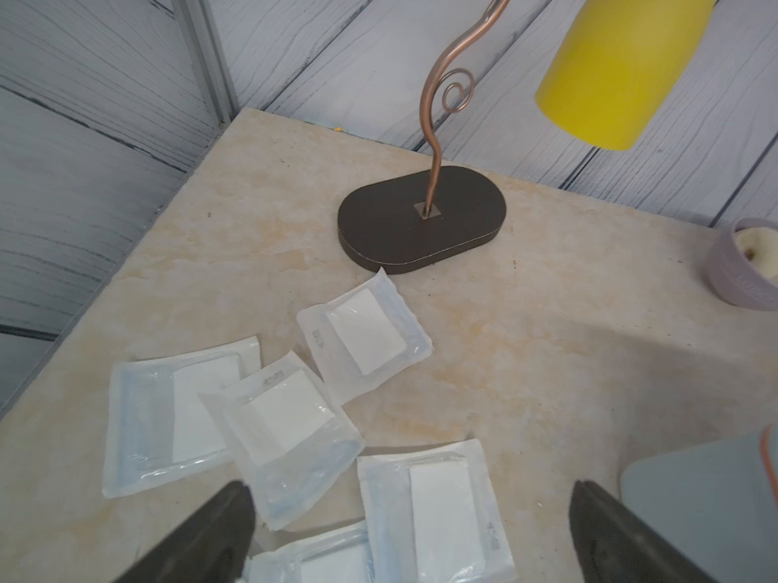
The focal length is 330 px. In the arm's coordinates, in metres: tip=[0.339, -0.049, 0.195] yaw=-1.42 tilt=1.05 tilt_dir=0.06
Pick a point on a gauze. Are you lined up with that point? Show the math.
Gauze: at (284, 418)
Where the gripper would land if lowered straight down: (363, 517)
Error right in the picture ≈ -0.068 m
Error up in the picture ≈ 0.063 m
Picture right, in the arm's axes = (cos(yaw), sin(yaw)) = (cos(-1.42), sin(-1.42)) = (0.150, -0.989)
Picture up, in the arm's axes = (-sin(yaw), cos(yaw)) = (0.989, 0.150)
Move = error right * picture right + error up * picture up = -0.068 * (0.150, -0.989) + 0.063 * (0.989, 0.150) = (0.052, 0.077) m
Goal = tip + move = (0.339, -0.049) + (0.052, 0.077) = (0.391, 0.028) m
Distance to move = sqrt(0.052^2 + 0.077^2) = 0.093 m
Lined up (within 0.02 m)? 0.093 >= 0.02, so no
